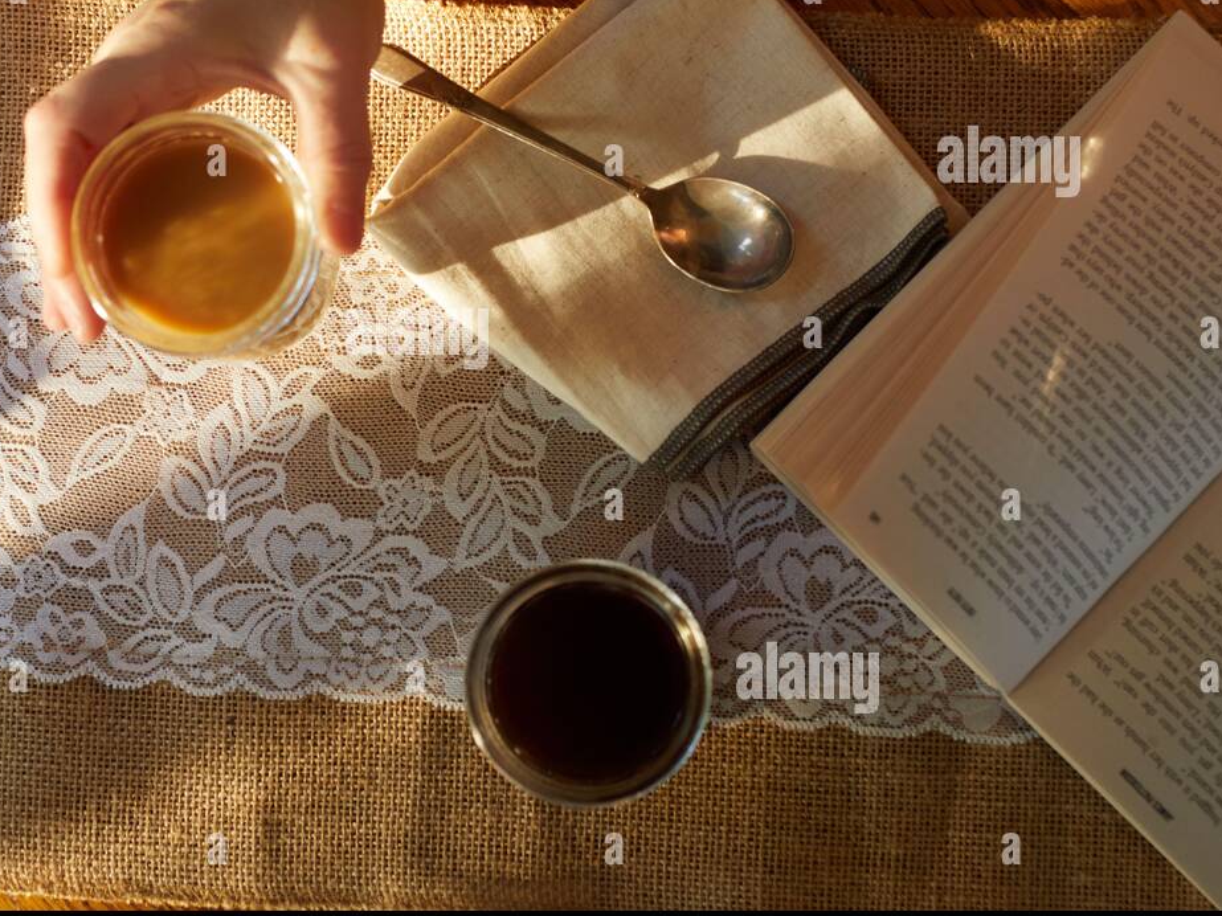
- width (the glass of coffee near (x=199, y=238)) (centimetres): 8.3
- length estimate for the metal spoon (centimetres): 14.9
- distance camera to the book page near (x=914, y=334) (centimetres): 56.3
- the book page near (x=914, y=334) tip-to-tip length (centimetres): 19.1
